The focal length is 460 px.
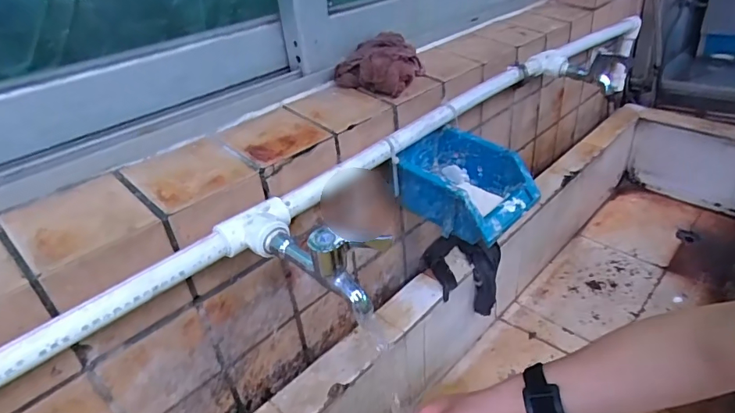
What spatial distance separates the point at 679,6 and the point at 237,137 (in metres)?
1.30

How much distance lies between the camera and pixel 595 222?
110.8 cm

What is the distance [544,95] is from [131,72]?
2.402ft

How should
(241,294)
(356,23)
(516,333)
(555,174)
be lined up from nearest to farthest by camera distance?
(241,294), (356,23), (516,333), (555,174)

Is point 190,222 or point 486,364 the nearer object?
point 190,222

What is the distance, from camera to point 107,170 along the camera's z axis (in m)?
0.47

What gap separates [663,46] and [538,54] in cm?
66.9

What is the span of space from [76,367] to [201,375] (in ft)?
0.42

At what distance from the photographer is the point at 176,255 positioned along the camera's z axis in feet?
1.39

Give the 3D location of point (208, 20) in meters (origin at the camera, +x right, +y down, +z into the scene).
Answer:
(-0.194, -0.226, 0.571)

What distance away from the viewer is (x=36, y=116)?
466 millimetres

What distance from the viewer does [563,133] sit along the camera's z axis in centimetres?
104.8

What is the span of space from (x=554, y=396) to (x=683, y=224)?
0.86 m

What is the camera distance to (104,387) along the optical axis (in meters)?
0.43

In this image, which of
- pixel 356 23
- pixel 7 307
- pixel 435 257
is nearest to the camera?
pixel 7 307

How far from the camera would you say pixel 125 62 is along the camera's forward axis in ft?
1.65

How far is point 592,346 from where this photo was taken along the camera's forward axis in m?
0.45

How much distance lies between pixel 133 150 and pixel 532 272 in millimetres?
817

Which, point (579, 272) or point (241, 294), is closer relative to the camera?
point (241, 294)

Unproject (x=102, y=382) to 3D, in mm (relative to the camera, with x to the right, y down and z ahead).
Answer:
(-243, 161, 431)

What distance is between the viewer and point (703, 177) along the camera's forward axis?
3.562 feet

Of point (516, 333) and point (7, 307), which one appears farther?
point (516, 333)

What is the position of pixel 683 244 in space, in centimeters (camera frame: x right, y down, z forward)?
(71.4, 8.6, 102.3)
